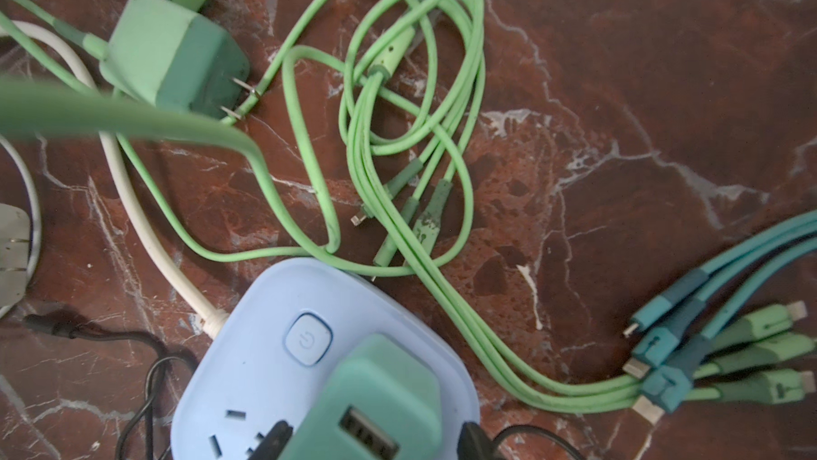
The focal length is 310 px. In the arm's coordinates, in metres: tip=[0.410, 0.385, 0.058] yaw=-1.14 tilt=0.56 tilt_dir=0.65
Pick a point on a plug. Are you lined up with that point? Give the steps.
Plug: pixel (362, 424)
Where the gripper would land: (368, 436)
Error right in the picture ~ 0.003 m
Error up in the picture ~ 0.017 m
Picture right, in the arm's axes = (cos(yaw), sin(yaw)) = (cos(-1.14), sin(-1.14)) = (0.418, -0.909)
Picture up, in the arm's axes = (-sin(yaw), cos(yaw)) = (0.909, 0.418)
Move = error right * picture right + error up * picture up = 0.003 * (0.418, -0.909) + 0.017 * (0.909, 0.418) = (0.017, 0.004) m
New position = tip + move = (0.410, 0.385) + (0.017, 0.004) = (0.427, 0.389) m
Distance to move = sqrt(0.017**2 + 0.004**2) = 0.017 m
Lined up (within 0.02 m)? 0.017 < 0.02, so yes
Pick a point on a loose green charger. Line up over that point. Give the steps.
Loose green charger: pixel (174, 58)
Where the gripper would land: (368, 436)
Error right in the picture ~ -0.082 m
Error up in the picture ~ 0.131 m
Picture right, in the arm's axes = (cos(yaw), sin(yaw)) = (cos(-1.14), sin(-1.14)) = (0.418, -0.909)
Picture up, in the arm's axes = (-sin(yaw), cos(yaw)) = (0.909, 0.418)
Move = error right * picture right + error up * picture up = -0.082 * (0.418, -0.909) + 0.131 * (0.909, 0.418) = (0.085, 0.129) m
New position = tip + move = (0.410, 0.385) + (0.085, 0.129) = (0.495, 0.514) m
Distance to move = sqrt(0.085**2 + 0.129**2) = 0.154 m
Already lined up (within 0.02 m)? 0.154 >= 0.02, so no
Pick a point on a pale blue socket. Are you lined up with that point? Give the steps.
Pale blue socket: pixel (259, 363)
Where the gripper would land: (368, 436)
Error right in the picture ~ -0.042 m
Error up in the picture ~ 0.017 m
Picture right, in the arm's axes = (cos(yaw), sin(yaw)) = (cos(-1.14), sin(-1.14)) = (0.418, -0.909)
Picture up, in the arm's axes = (-sin(yaw), cos(yaw)) = (0.909, 0.418)
Move = error right * picture right + error up * picture up = -0.042 * (0.418, -0.909) + 0.017 * (0.909, 0.418) = (-0.002, 0.045) m
New position = tip + move = (0.410, 0.385) + (-0.002, 0.045) = (0.408, 0.430) m
Distance to move = sqrt((-0.002)**2 + 0.045**2) = 0.045 m
Lined up (within 0.02 m)? 0.045 >= 0.02, so no
